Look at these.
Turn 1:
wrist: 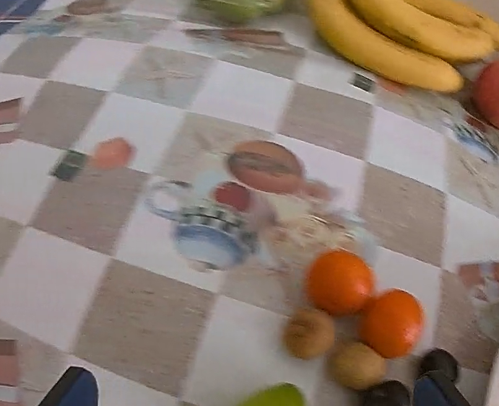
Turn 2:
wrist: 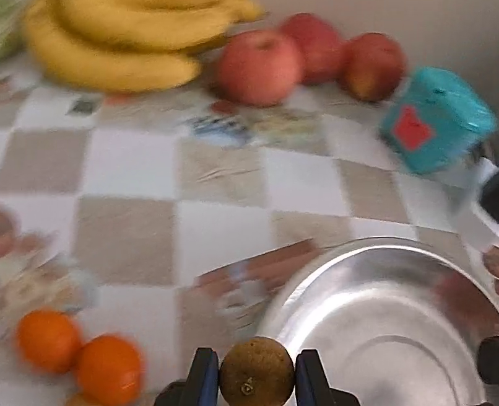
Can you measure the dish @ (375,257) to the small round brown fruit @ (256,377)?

~0.156 m

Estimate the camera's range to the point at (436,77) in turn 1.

~0.295 m

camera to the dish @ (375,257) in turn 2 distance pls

~0.238 m

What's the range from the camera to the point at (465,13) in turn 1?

~0.298 m

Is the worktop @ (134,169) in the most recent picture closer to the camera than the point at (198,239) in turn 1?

No

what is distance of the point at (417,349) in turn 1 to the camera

~0.194 m

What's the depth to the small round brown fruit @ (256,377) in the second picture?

~0.107 m

